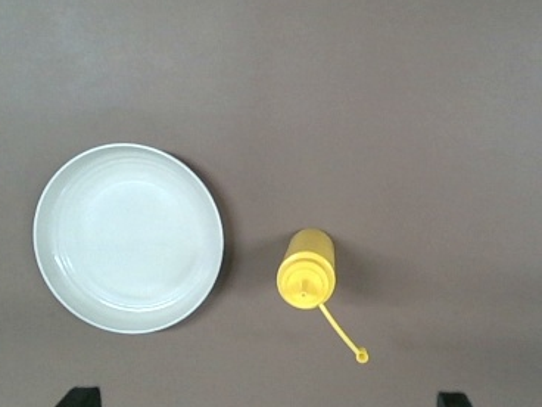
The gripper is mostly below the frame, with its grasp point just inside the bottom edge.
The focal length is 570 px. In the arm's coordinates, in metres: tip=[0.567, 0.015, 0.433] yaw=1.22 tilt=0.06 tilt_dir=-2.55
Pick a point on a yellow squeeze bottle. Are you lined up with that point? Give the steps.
Yellow squeeze bottle: at (305, 279)
Going straight down, the gripper lands at: (317, 220)
Error right in the image ≈ -0.006 m
Error up in the image ≈ -0.028 m
Image right, in the arm's axes = (cos(yaw), sin(yaw)) = (cos(1.22), sin(1.22)) = (0.344, 0.939)
Image up, in the arm's axes = (-sin(yaw), cos(yaw)) = (-0.939, 0.344)
Move = error right · image right + error up · image up = -0.006 · (0.344, 0.939) + (-0.028) · (-0.939, 0.344) = (0.024, -0.015) m
Goal = tip + move = (0.567, 0.015) + (0.024, -0.015) = (0.591, 0.000) m
Length of the move = √(0.024² + (-0.015)²) = 0.028 m
Lined up (within 0.02 m)? 0.028 ≥ 0.02, so no
